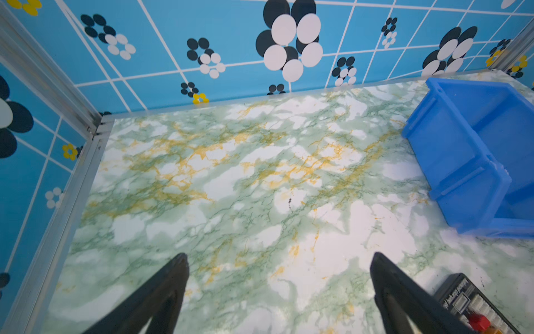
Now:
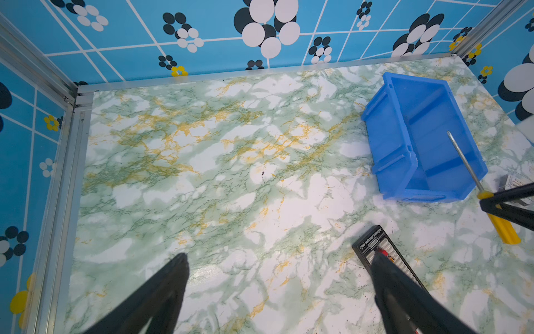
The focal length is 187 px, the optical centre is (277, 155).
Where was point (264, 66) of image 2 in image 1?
[285, 90]
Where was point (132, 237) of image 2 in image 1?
[124, 284]
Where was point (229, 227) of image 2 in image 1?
[248, 272]
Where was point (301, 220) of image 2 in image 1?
[345, 264]
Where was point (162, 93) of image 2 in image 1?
[181, 118]
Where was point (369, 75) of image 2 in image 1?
[401, 92]
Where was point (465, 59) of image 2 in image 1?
[509, 73]
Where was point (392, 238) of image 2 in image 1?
[487, 295]
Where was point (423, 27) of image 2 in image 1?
[454, 41]
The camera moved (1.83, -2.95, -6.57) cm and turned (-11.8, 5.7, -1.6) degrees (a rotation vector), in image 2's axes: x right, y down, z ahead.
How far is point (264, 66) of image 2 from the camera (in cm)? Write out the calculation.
In image 1: (285, 90)
Lens distortion: small, but non-square pixels can throw off triangulation
Depth: about 52.9 cm
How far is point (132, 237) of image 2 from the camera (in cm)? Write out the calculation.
In image 1: (124, 284)
Lens distortion: small, but non-square pixels can throw off triangulation
Depth: about 30.9 cm
